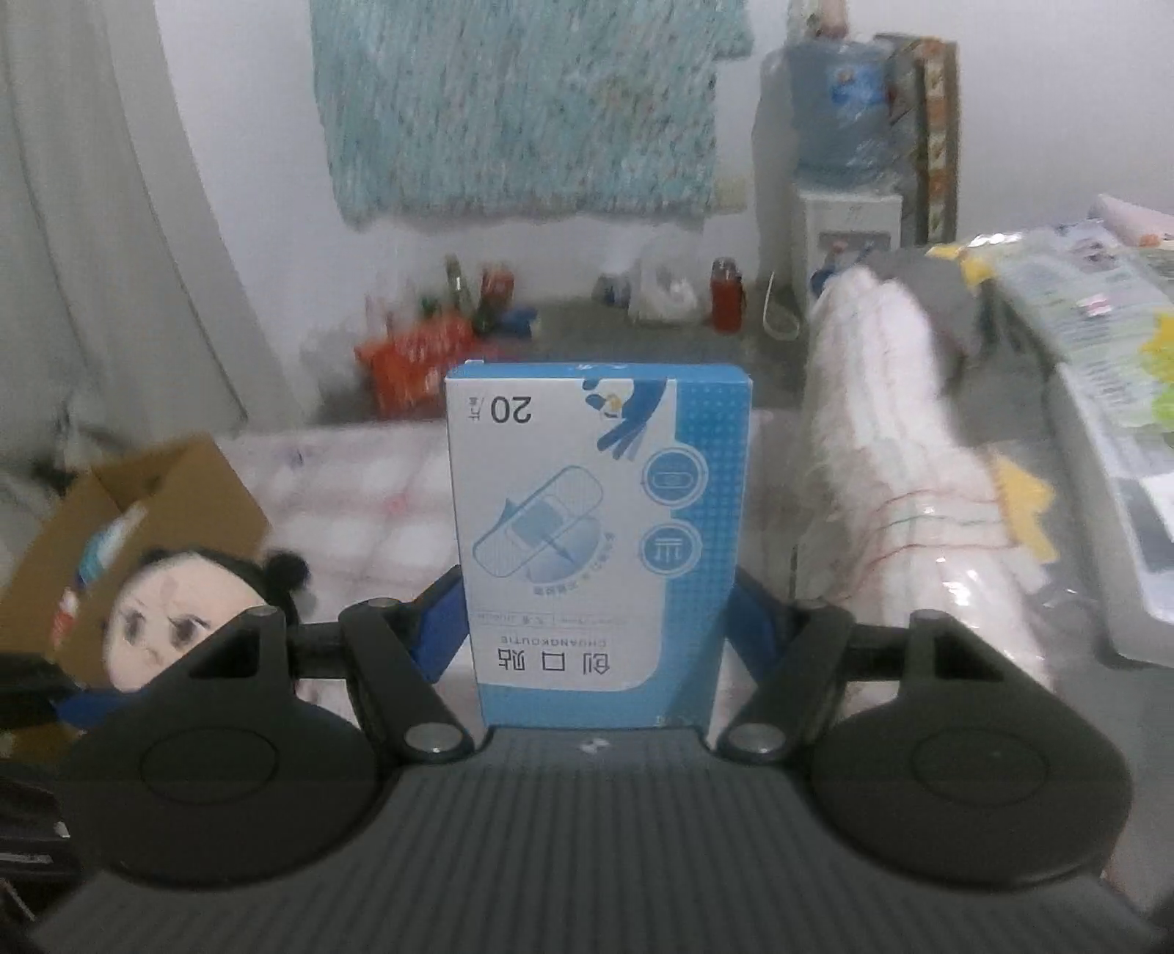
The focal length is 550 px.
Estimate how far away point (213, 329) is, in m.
1.362
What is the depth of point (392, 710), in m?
0.061
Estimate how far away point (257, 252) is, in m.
1.294
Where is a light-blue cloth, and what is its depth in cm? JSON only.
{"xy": [454, 107], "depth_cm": 138.6}
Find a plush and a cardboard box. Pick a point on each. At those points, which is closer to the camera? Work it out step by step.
Plush: at (177, 597), depth ≈ 25.6 cm
Cardboard box: at (596, 481), depth ≈ 10.4 cm
Depths: 10.4 < 25.6
Answer: cardboard box
